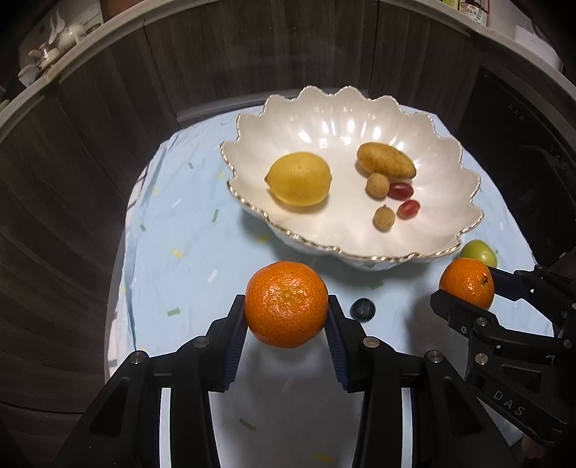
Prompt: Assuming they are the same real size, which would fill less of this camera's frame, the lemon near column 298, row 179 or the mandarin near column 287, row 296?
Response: the lemon

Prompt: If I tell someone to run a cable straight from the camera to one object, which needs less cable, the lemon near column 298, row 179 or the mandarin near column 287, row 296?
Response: the mandarin

